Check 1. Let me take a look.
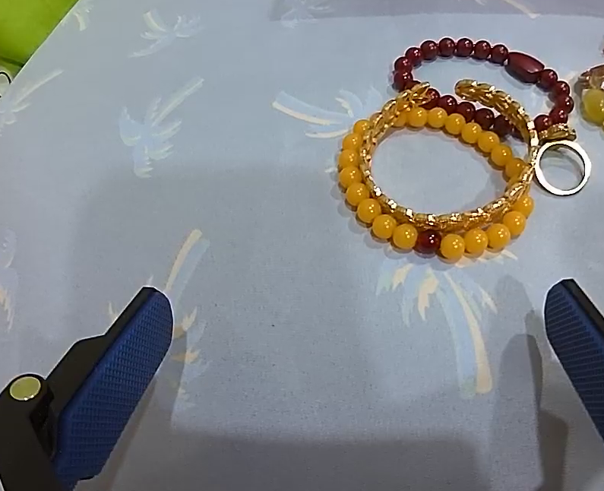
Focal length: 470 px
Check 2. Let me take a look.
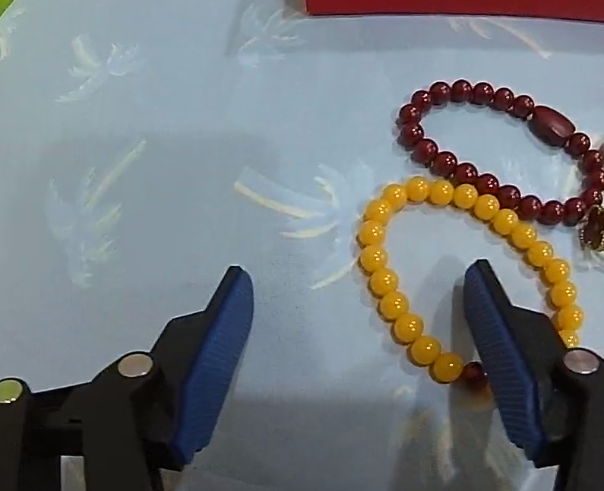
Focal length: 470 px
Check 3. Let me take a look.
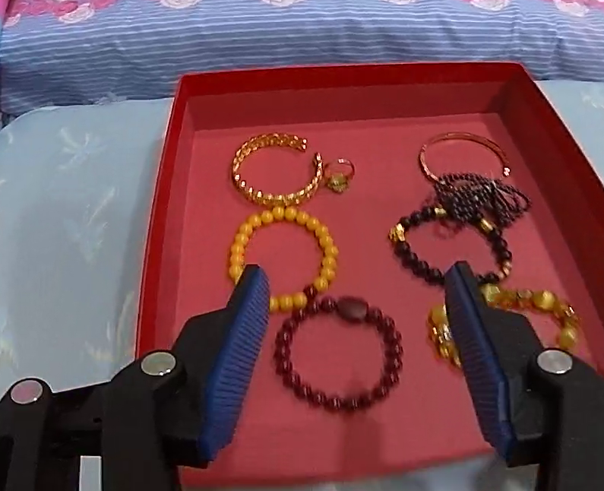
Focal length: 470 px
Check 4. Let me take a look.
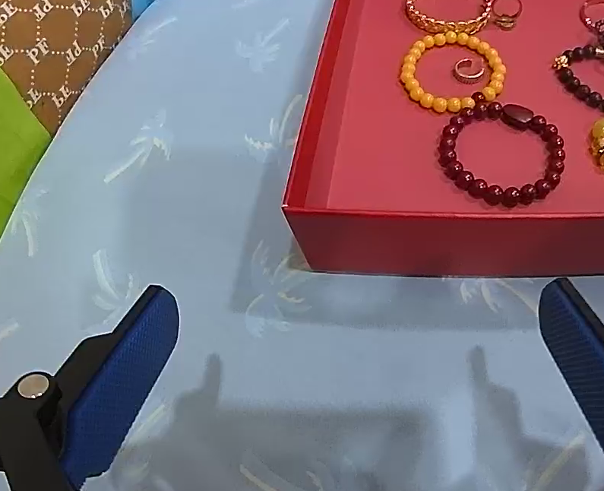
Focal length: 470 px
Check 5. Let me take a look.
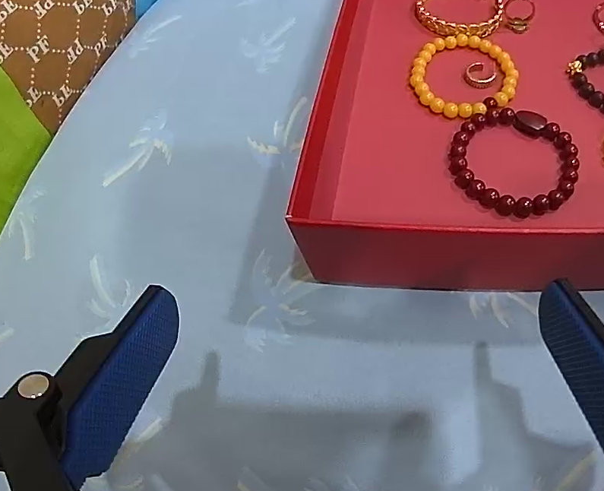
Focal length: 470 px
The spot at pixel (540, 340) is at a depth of 16cm.
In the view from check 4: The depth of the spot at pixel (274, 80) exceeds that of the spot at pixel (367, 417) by 10cm.
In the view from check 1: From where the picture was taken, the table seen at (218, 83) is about 20cm away.
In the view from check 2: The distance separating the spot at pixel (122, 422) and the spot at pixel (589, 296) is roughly 12cm.
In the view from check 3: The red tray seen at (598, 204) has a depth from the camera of 22cm.
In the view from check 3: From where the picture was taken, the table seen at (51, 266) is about 26cm away.
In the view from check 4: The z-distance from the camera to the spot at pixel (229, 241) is 22cm.
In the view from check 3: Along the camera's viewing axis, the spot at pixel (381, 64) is 29cm out.
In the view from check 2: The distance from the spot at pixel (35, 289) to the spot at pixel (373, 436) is 11cm.
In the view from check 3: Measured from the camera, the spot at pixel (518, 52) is 36cm away.
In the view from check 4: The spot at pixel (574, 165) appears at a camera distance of 20cm.
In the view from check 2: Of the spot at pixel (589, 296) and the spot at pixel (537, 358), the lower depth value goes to the spot at pixel (537, 358).
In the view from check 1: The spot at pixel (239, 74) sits 20cm from the camera.
